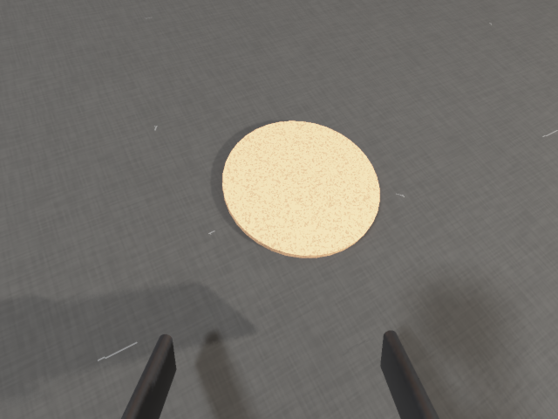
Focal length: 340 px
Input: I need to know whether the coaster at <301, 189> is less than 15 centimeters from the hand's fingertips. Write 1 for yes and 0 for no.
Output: 1
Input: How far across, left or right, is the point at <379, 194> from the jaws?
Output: Close to 0.067 meters right.
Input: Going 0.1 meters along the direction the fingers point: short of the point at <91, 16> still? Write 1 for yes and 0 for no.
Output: 1
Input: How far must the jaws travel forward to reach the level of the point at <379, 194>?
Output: Around 0.094 meters forward.
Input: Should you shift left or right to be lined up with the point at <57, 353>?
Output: From what I can see, left.
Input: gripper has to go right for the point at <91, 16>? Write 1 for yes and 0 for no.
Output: 0
